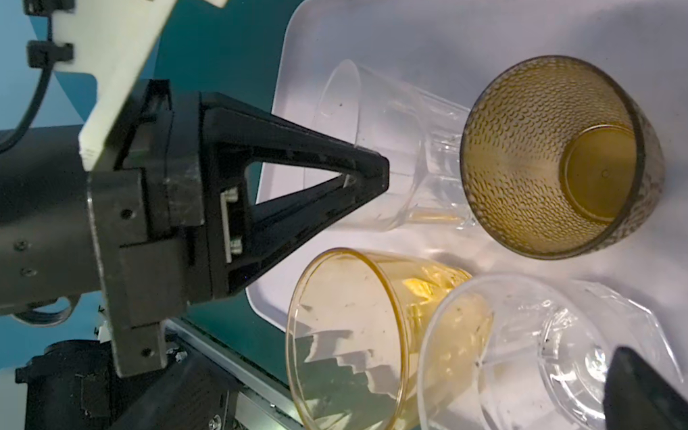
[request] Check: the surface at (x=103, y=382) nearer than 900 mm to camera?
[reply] yep
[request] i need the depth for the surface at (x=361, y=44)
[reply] ~365 mm
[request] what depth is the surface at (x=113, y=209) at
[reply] ~143 mm
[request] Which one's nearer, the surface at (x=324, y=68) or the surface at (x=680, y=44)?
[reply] the surface at (x=680, y=44)
